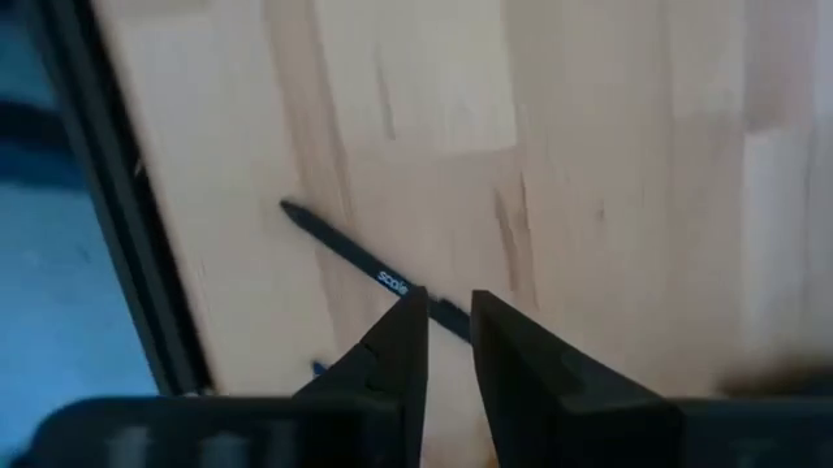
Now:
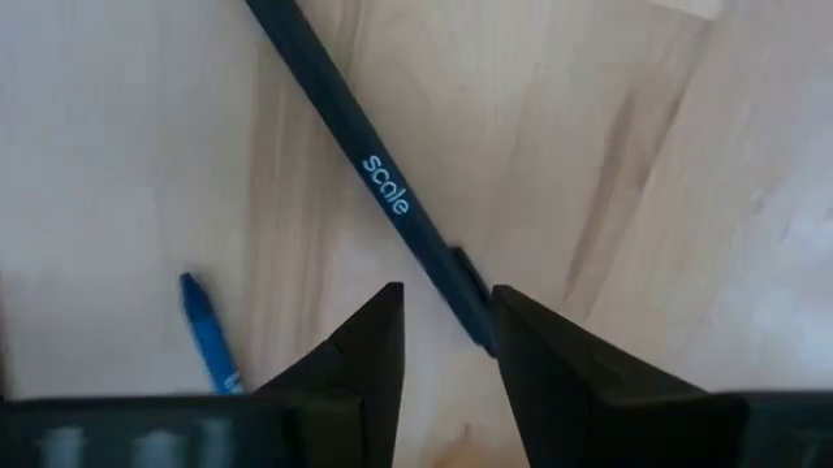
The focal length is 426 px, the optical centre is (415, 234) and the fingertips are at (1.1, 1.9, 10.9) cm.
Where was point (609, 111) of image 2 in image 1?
[489, 201]
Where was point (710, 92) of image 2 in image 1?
[536, 173]
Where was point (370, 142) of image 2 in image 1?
[377, 266]
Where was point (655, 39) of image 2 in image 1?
[492, 164]
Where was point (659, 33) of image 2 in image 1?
[492, 161]
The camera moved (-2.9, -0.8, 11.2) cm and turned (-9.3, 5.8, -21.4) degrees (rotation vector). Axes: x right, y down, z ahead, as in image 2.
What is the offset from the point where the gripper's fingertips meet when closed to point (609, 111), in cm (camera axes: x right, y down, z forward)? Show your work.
Match in image 1: (489, 201)
Lens distortion: small
Without the rotation = (489, 201) rotated by (9.3, -5.8, 21.4) degrees = (467, 154)
Shift in x = 467 - 609 = -142 px
Pixels from centre = 467 - 415 = 52 px
Depth = (focal length · move right - pixels from centre · move ahead) / shift = (426 · (-2.9) - 52 · 11.2) / (-142) = (-1235.4 - 582.4) / (-142) = -1817.8 / (-142) = 12.8 cm
Right of the camera = (x - centre x) · depth / focal length = (609 - 415) · 12.8 / 426 = 5.8 cm
Down from the camera = (y - centre y) · depth / focal length = (111 - 234) · 12.8 / 426 = -3.7 cm
From the fingertips = (right, down, depth) - fingertips = (5.8, -3.7, 12.8) - (1.1, 1.9, 10.9) = (4.7, -5.6, 1.9) cm
If I closed now, would that point be between the fingertips? no
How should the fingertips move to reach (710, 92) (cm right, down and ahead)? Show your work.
Match in image 1: (536, 173)
Lens distortion: small
Without the rotation = (536, 173) rotated by (9.3, -5.8, 21.4) degrees = (521, 146)
Shift in x = 521 - 710 = -189 px
Pixels from centre = 521 - 415 = 106 px
Depth = (focal length · move right - pixels from centre · move ahead) / shift = (426 · (-2.9) - 106 · 11.2) / (-189) = (-1235.4 - 1187.2) / (-189) = -2422.6 / (-189) = 12.8 cm
Right of the camera = (x - centre x) · depth / focal length = (710 - 415) · 12.8 / 426 = 8.9 cm
Down from the camera = (y - centre y) · depth / focal length = (92 - 234) · 12.8 / 426 = -4.3 cm
From the fingertips = (right, down, depth) - fingertips = (8.9, -4.3, 12.8) - (1.1, 1.9, 10.9) = (7.8, -6.2, 1.9) cm
If I closed now, would that point be between the fingertips? no
